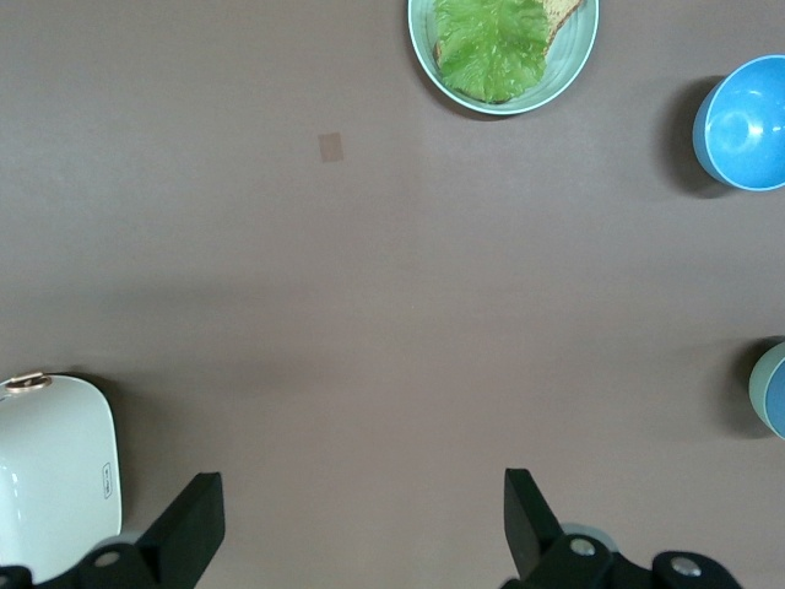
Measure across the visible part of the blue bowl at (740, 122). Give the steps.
Actual size ≈ 12.3 cm
Edge pixels: (739, 68), (739, 187)
Size in pixels = 187 - 68 = 119 px
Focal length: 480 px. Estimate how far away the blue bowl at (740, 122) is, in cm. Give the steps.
Distance from the camera = focal length × actual size / size in pixels = 480 × 12.3 / 119 = 49.6 cm
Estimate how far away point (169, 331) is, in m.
0.551
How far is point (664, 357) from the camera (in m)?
0.588
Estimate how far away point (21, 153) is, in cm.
50.7
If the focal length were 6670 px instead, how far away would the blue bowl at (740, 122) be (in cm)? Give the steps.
Distance from the camera = focal length × actual size / size in pixels = 6670 × 12.3 / 119 = 689.4 cm
